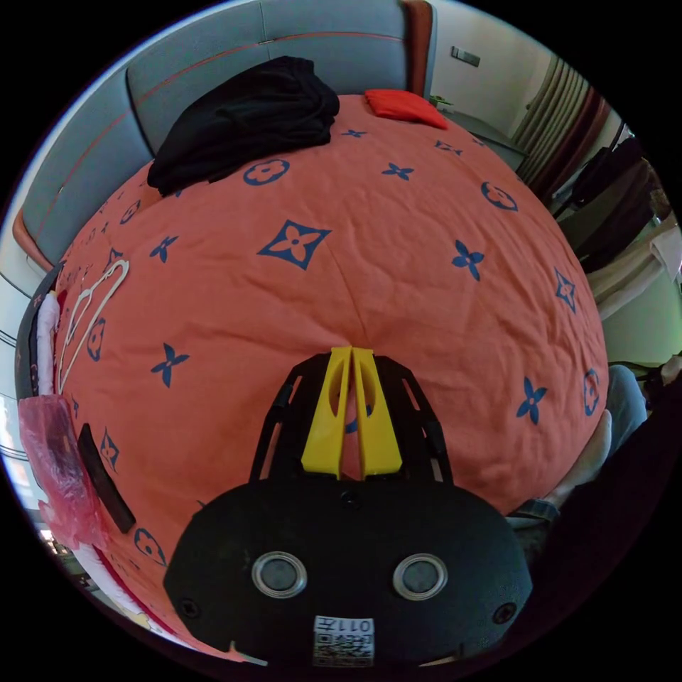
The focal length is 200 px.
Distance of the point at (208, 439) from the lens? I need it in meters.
0.15 m

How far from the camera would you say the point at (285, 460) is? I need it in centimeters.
6 cm

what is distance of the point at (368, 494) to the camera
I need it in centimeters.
5 cm

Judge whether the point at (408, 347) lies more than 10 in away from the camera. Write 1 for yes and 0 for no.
0

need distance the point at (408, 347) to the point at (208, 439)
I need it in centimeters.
20 cm

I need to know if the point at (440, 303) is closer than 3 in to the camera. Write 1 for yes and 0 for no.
0

